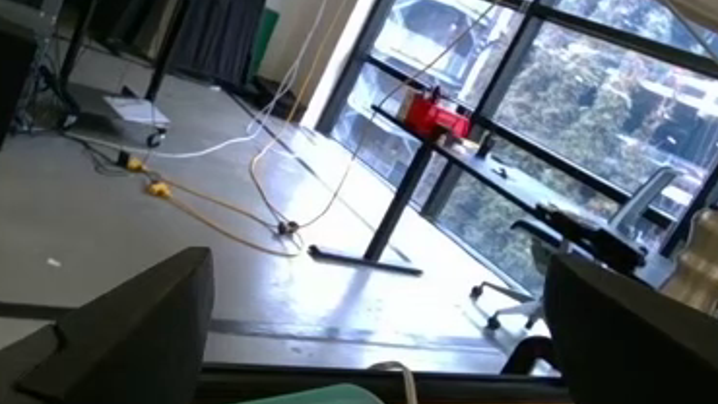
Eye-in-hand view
Input: What distance is the spot at pixel (652, 26) from the camera at (feet)? Digits only.
Output: 11.8
Input: Tell me the distance from the viewpoint to the spot at pixel (140, 185). [feet] Digits only.
Output: 9.2
Input: Pick the nearer of the spot at pixel (493, 107) and the spot at pixel (569, 222).
Output: spot at pixel (569, 222)
Input: is the spot at pixel (427, 232) closer than 5.8 ft to the camera
Return a boolean.
Output: False
Input: Please tell me the depth of the spot at pixel (620, 179) as seen from the camera. [feet] Digits only.
Output: 12.0
Input: distance from camera to the spot at pixel (229, 189) (feet)? Digits only.
Output: 10.6
